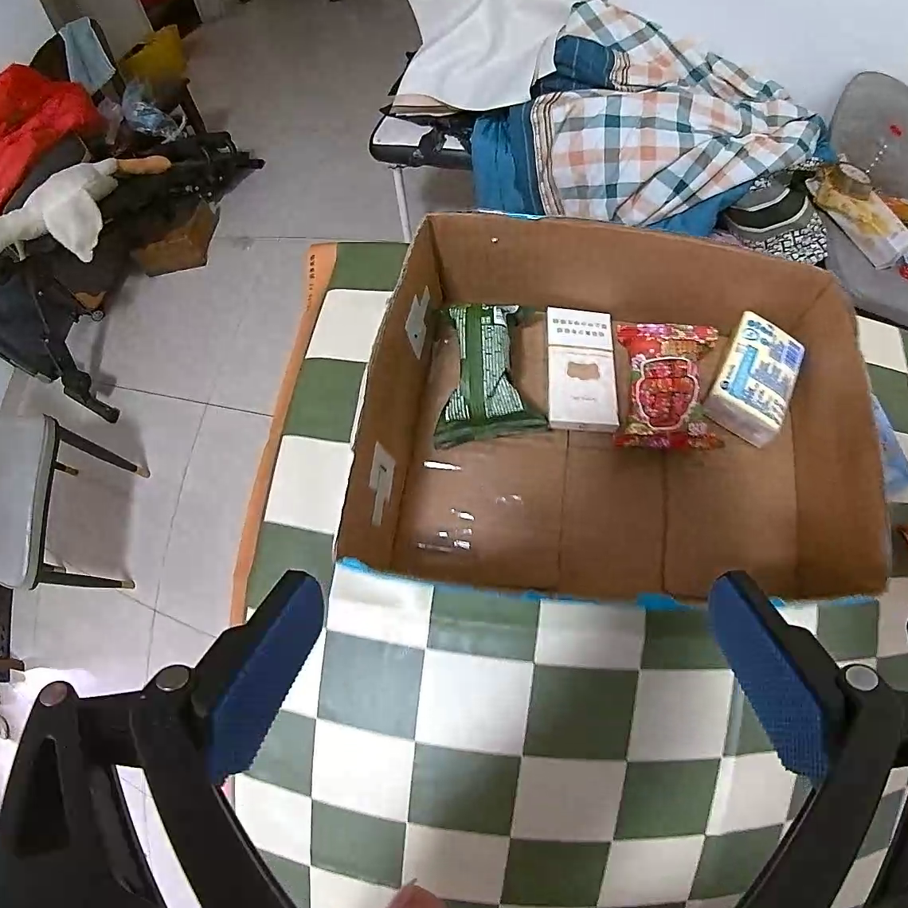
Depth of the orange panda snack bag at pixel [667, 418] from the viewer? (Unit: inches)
13.9 inches
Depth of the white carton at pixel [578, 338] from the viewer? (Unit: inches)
15.2 inches
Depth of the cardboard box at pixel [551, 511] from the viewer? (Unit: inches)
13.9 inches
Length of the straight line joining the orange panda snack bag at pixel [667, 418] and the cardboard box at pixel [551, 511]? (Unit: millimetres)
111 millimetres
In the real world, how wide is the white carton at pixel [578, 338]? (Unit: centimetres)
5.4 centimetres
